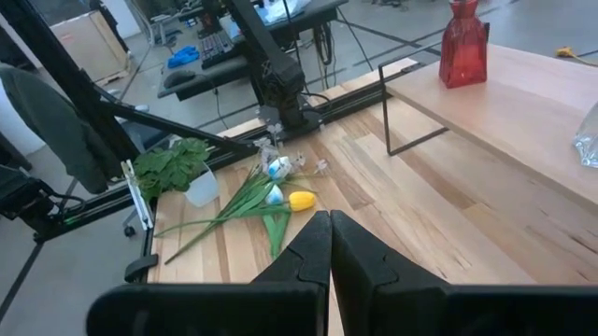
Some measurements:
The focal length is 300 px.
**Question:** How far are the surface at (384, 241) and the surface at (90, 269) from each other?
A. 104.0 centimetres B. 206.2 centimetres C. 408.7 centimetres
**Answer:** B.

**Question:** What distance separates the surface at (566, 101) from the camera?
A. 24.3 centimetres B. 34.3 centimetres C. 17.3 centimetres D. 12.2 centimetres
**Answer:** B.

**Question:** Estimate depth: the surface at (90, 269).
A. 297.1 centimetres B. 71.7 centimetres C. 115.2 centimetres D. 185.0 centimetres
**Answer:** D.

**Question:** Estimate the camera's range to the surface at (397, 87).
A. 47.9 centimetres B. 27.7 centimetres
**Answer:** A.

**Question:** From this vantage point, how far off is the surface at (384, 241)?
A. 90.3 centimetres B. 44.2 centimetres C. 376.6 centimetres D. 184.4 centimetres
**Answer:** B.

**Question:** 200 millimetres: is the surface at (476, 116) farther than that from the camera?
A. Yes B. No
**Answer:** A.

